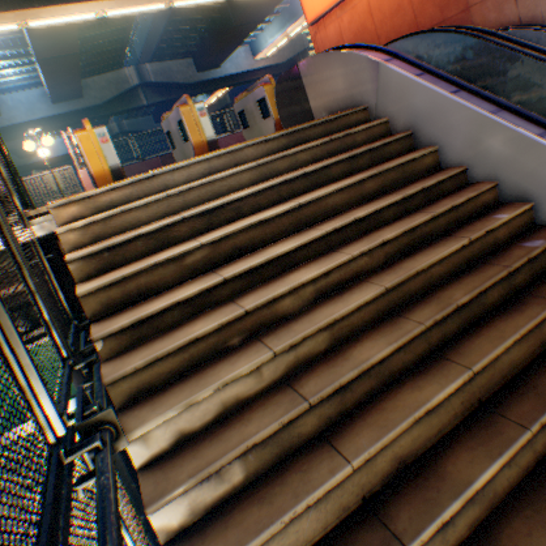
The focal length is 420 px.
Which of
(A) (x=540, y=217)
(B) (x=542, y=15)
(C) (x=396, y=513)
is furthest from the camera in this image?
(B) (x=542, y=15)

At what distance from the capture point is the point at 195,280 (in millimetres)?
3747

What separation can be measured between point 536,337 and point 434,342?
77 cm

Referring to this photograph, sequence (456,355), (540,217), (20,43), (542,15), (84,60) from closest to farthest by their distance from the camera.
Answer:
(456,355) → (540,217) → (542,15) → (20,43) → (84,60)

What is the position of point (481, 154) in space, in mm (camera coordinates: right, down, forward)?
(2238, -1268, 4132)

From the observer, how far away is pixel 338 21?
37.4ft

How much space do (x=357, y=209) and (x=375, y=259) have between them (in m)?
0.72

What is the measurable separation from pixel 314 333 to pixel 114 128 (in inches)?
2409

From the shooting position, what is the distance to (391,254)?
374 cm

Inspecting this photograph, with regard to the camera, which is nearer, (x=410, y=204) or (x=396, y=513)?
(x=396, y=513)

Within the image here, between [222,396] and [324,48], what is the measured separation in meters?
12.7

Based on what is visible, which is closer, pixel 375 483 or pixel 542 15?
pixel 375 483

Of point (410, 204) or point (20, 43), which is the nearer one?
point (410, 204)

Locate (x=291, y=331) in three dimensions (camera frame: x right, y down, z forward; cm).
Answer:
(16, 41, 318)

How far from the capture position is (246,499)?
8.43 feet

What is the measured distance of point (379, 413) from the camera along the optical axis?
9.04 ft

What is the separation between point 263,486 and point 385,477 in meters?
0.72

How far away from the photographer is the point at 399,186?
14.8 ft

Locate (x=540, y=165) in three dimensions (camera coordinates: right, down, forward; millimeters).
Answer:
(2535, -1018, 3601)

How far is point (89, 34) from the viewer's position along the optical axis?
941 inches

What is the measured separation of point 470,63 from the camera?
18.8 ft

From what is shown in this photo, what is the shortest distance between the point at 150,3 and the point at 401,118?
1431 centimetres

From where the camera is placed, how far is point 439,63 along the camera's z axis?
20.5ft
